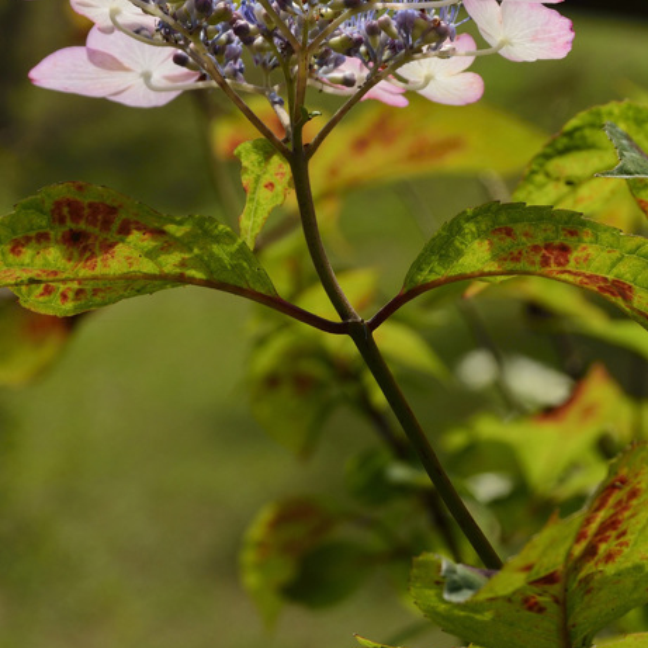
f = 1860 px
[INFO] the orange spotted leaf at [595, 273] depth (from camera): 0.386m
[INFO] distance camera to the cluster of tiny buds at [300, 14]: 0.403m
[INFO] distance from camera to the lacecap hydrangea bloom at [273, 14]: 0.401m
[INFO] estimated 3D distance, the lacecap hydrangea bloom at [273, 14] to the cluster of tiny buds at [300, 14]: 0.006m
